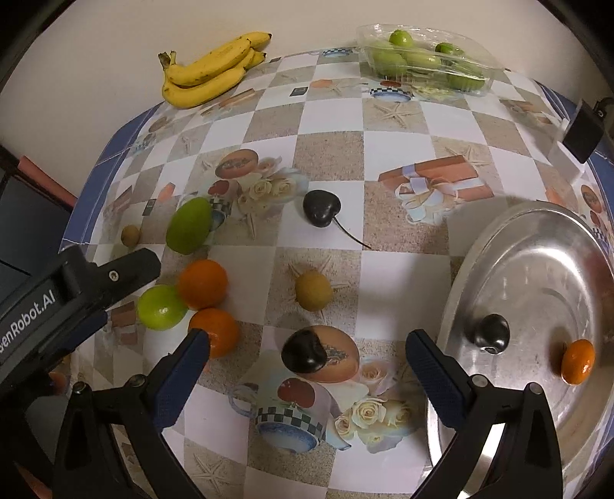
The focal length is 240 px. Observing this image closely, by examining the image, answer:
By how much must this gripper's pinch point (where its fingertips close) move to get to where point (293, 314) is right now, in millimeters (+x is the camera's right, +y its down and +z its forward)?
(-10, 0, 38)

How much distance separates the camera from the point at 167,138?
0.985 feet

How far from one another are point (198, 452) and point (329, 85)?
16.99 inches

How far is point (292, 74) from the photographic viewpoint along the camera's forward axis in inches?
10.67

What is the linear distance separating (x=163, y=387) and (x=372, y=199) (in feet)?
0.594

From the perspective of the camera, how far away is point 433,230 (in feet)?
0.519

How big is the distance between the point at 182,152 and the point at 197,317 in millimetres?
243

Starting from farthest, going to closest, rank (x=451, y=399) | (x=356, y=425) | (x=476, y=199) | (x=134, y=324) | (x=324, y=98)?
(x=324, y=98) > (x=134, y=324) > (x=476, y=199) > (x=356, y=425) > (x=451, y=399)

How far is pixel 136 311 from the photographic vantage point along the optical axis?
20.9 centimetres

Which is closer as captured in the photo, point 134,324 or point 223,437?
point 223,437

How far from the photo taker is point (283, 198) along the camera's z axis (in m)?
0.199

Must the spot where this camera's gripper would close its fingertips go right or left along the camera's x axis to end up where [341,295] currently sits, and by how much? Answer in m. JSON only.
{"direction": "right", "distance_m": 0.024}

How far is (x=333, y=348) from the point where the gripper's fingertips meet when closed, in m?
0.036

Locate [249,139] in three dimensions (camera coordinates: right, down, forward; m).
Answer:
(-0.064, -0.141, 0.236)

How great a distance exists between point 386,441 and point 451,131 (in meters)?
0.279

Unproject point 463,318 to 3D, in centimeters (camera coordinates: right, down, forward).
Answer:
(10.4, 3.5, 12.8)

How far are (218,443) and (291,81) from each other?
431 millimetres

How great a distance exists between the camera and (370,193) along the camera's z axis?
18.0 cm

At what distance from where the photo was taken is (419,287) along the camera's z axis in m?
0.150

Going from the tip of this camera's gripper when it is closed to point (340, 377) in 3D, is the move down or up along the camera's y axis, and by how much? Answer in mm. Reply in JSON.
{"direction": "down", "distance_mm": 40}

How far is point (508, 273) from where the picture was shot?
0.129 meters

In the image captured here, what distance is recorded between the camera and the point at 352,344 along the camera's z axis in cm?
15.1

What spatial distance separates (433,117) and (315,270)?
0.206m

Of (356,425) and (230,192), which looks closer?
(356,425)

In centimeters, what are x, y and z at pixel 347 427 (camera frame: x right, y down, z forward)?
(2.9, 11.2, 13.1)

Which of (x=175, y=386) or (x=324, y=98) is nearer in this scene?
(x=175, y=386)

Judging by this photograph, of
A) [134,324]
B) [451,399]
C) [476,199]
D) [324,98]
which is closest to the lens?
[451,399]
